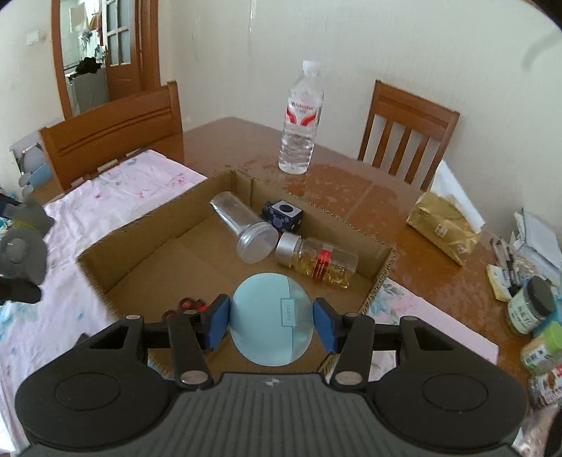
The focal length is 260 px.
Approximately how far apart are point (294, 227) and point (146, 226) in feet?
0.601

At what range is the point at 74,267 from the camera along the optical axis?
0.979 ft

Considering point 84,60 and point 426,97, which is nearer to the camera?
point 426,97

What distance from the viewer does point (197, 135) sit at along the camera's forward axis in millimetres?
619

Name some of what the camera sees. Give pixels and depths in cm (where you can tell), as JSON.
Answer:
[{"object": "light blue round case", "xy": [270, 318], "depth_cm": 12.5}, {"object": "gold tissue pack", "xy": [442, 231], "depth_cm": 36.9}, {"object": "water bottle", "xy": [300, 119]}]

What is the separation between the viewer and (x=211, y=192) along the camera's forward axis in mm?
355

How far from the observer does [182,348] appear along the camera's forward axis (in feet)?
0.229

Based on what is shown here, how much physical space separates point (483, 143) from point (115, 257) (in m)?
1.282

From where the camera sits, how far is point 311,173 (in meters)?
0.516

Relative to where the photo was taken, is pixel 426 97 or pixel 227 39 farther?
pixel 227 39

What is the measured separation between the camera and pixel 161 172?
18.70 inches

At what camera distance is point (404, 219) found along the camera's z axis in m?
0.439

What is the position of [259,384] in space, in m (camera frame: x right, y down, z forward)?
(-0.003, 0.033, 0.055)

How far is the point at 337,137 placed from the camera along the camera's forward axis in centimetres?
122.1

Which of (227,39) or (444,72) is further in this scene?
(227,39)

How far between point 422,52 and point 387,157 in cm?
53.4

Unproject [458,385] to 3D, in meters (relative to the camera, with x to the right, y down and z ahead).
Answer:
(0.045, 0.035, 0.044)

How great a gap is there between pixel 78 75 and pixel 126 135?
243.6 centimetres
